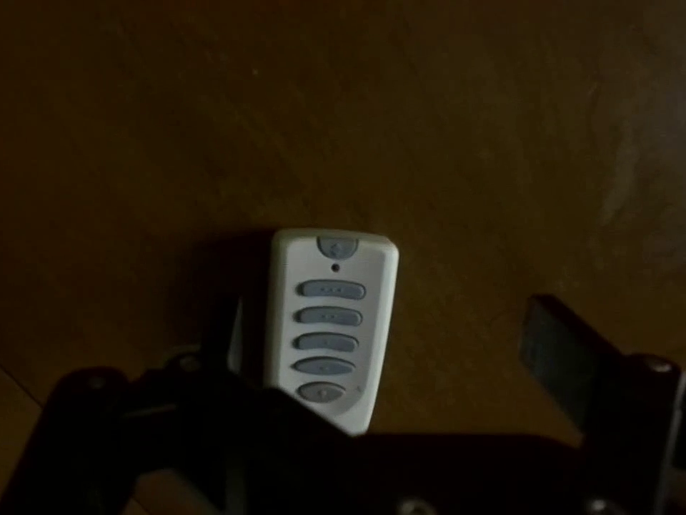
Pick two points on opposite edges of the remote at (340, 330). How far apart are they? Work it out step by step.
Real span: about 5.1 cm
Opposite edges: (266, 321), (387, 337)
Span in the image = sqrt((387 - 266)^2 + (337 - 321)^2) = 122 px
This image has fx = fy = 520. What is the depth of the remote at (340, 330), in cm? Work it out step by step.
Distance from the camera = focal length * real span / span in the image = 520 * 5.1 / 122 = 21.7 cm
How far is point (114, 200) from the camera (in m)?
0.211
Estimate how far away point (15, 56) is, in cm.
19.1
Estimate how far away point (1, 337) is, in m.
0.231
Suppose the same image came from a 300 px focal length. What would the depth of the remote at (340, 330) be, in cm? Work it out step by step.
Distance from the camera = focal length * real span / span in the image = 300 * 5.1 / 122 = 12.5 cm
